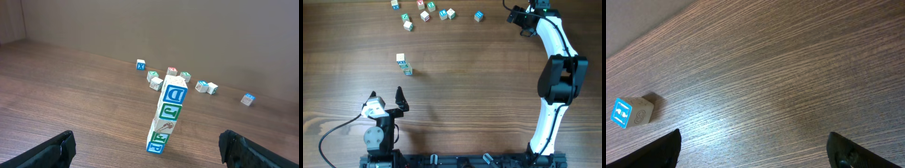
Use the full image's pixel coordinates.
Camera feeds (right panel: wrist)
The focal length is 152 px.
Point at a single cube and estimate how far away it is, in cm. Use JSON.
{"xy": [631, 112], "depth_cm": 17.7}
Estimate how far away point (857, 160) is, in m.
0.07
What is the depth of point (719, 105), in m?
0.18
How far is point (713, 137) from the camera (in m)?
0.18
